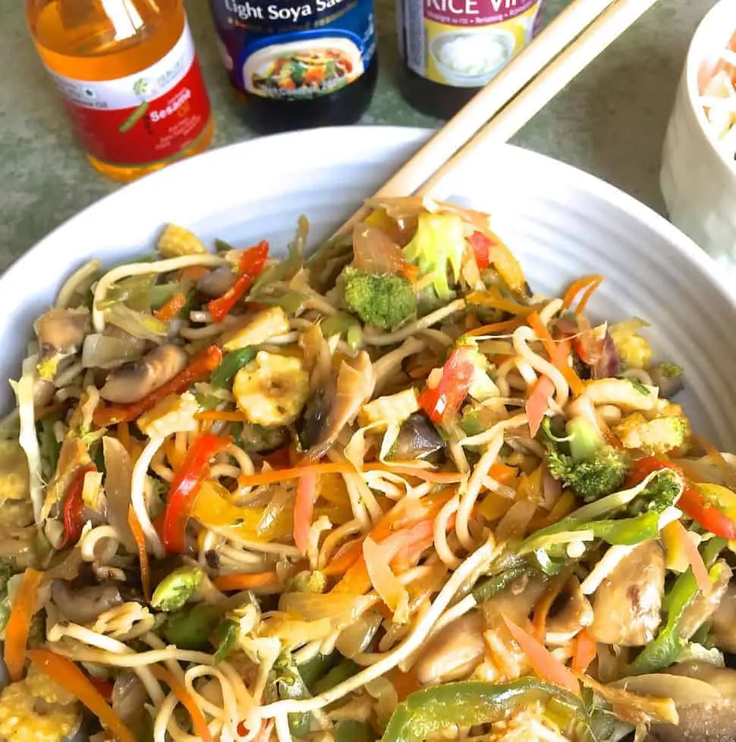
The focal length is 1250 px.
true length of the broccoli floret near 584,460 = 3.4 centimeters
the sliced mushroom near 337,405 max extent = 4.0 centimeters
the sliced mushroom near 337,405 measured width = 1.5 centimeters
